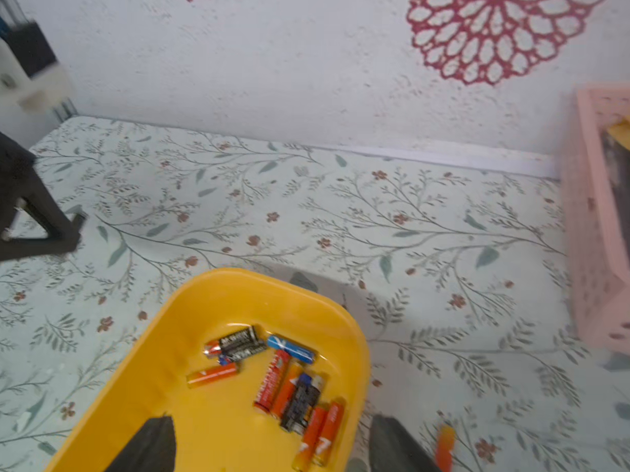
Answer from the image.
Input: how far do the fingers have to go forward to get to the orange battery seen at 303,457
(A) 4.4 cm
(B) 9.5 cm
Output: B
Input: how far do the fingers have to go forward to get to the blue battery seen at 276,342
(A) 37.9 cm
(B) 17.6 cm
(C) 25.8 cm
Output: B
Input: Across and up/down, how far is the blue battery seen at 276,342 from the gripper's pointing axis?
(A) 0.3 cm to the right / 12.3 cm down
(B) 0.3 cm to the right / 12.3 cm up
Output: A
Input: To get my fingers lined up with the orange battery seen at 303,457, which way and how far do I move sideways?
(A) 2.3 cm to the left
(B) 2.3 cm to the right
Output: B
